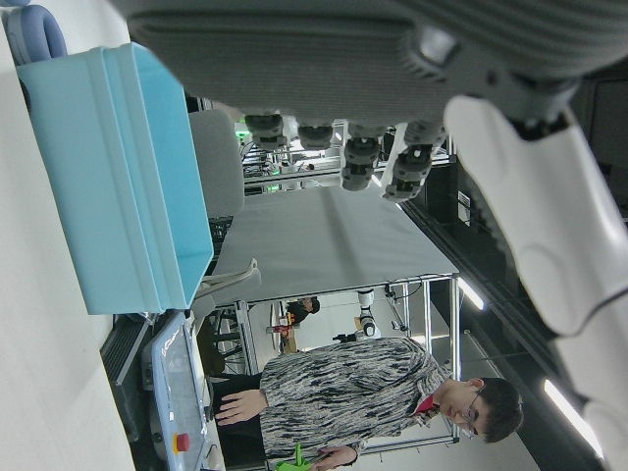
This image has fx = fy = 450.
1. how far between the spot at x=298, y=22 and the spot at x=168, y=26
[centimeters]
2.4 cm
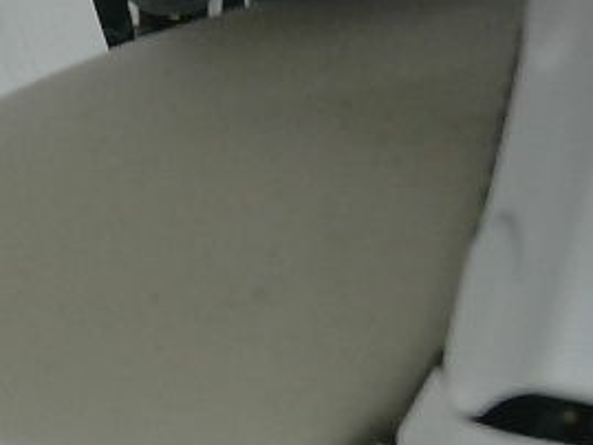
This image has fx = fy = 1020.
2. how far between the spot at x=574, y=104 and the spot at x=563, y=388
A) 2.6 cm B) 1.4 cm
A) 2.6 cm
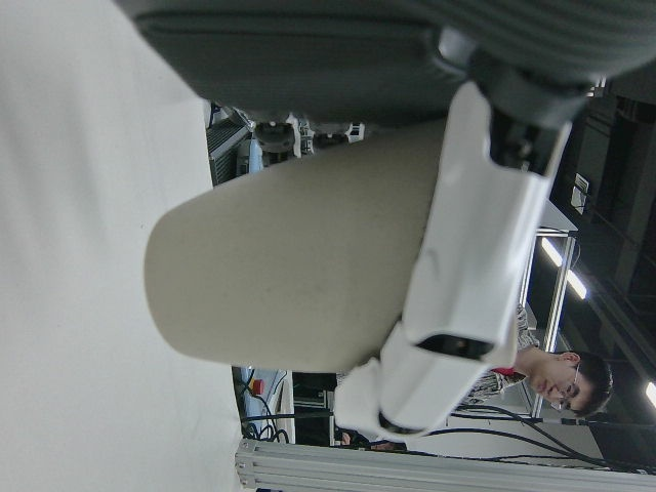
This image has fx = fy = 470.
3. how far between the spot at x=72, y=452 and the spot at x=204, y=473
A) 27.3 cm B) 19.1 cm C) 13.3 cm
A) 27.3 cm
